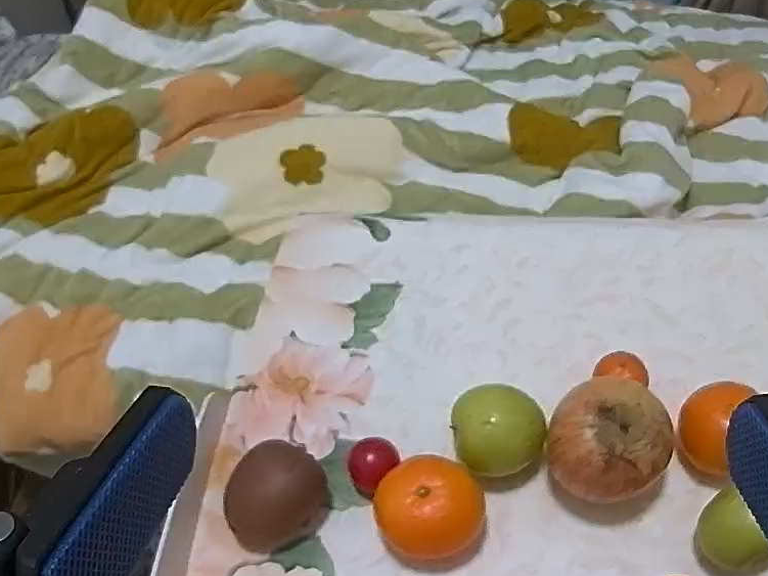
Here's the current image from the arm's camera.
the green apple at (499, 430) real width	52 mm.
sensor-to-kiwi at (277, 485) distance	307 mm.
